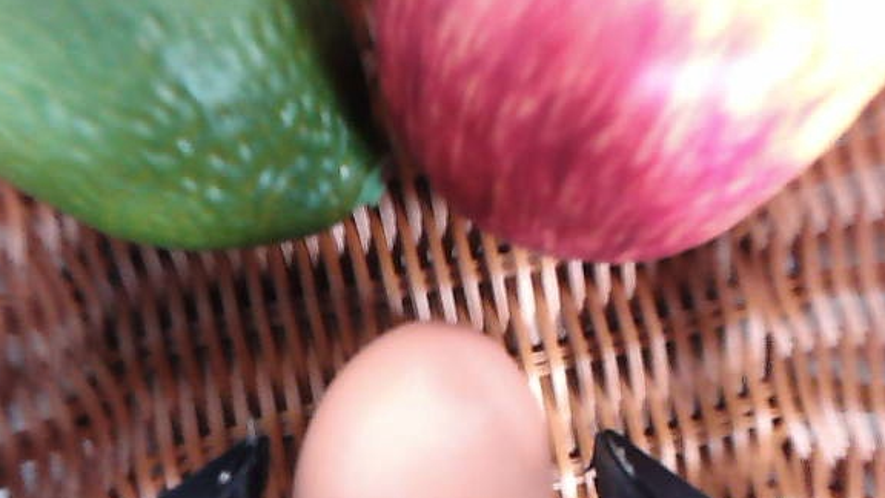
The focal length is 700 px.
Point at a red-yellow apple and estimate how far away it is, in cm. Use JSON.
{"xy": [633, 73], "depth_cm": 7.3}
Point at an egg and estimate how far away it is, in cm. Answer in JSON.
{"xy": [421, 492], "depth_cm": 10.2}
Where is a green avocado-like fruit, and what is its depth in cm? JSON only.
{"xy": [128, 80], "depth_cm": 9.0}
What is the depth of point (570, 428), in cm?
14.4
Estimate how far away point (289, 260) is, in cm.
14.2
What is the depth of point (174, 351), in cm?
14.0
